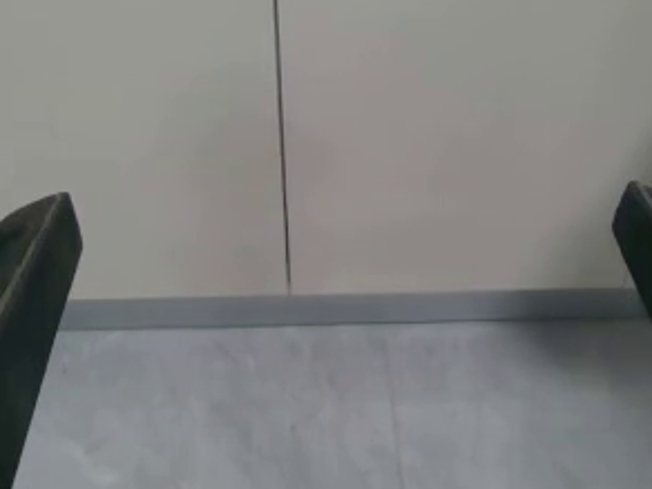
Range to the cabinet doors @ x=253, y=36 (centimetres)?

about 65.2 cm

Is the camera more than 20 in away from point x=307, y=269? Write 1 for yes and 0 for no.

1

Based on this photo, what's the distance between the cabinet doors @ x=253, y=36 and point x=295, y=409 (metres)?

about 0.453 m

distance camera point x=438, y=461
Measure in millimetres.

about 827 mm

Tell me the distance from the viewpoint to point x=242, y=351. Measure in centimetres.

about 95.7 cm

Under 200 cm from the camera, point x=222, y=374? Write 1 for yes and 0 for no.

1

